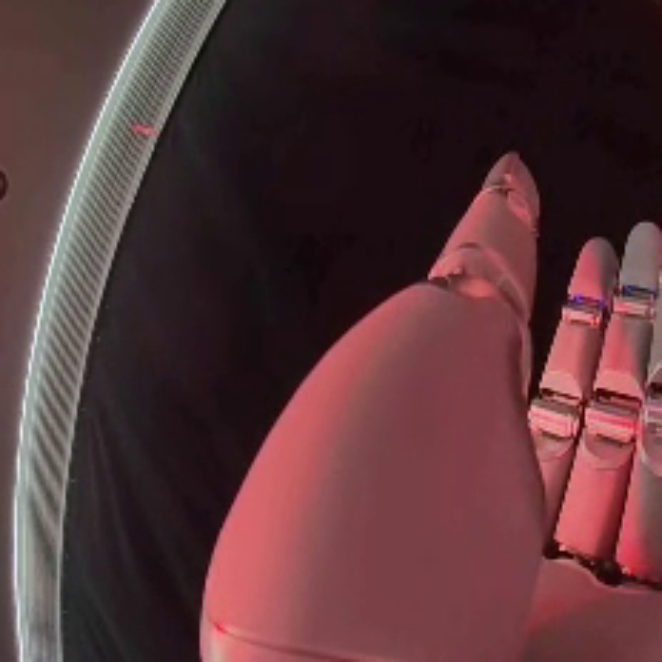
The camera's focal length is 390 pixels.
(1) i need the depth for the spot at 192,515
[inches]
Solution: Approximately 33.5 inches.
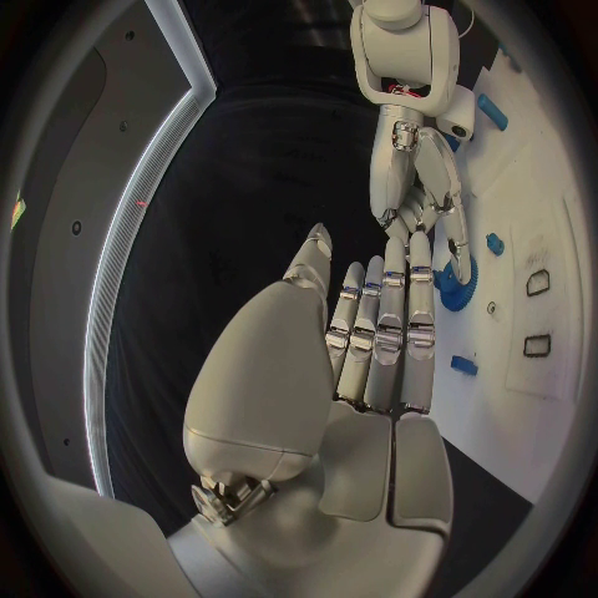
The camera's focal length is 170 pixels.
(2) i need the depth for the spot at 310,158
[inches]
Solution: Approximately 25.0 inches.
